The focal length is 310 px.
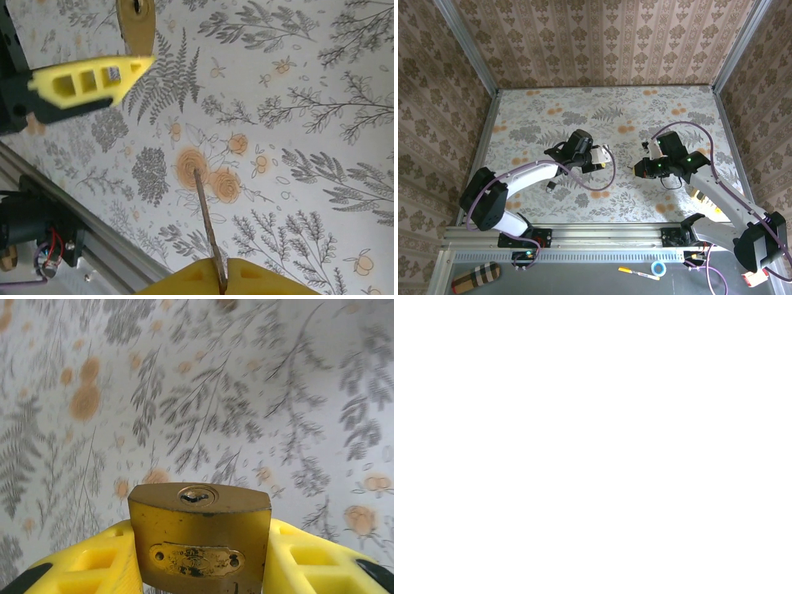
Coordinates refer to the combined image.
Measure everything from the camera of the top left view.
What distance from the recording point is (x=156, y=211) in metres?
0.33

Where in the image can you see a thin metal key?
(207, 221)

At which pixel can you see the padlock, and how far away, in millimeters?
[136,8], 156 millimeters

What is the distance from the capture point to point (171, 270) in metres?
0.32

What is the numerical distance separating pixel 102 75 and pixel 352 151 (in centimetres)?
15.9

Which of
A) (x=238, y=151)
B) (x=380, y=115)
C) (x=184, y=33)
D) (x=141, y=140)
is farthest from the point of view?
(x=141, y=140)

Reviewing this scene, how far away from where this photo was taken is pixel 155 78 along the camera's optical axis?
322 mm

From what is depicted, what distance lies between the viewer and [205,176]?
0.927 ft

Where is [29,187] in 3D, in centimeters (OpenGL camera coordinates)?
(-27.3, -6.7, -52.4)

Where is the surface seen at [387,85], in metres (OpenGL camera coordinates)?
(0.116, 0.038, -0.183)

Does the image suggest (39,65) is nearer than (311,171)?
No

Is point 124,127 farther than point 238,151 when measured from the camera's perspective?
Yes

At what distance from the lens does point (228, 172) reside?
0.871 feet

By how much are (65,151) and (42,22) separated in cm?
20.1

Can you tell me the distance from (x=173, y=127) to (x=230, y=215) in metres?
0.10

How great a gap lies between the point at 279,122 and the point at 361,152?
0.06 meters

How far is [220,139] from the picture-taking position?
270 millimetres

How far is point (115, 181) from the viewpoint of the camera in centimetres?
37.5

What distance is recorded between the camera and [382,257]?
18.7 cm
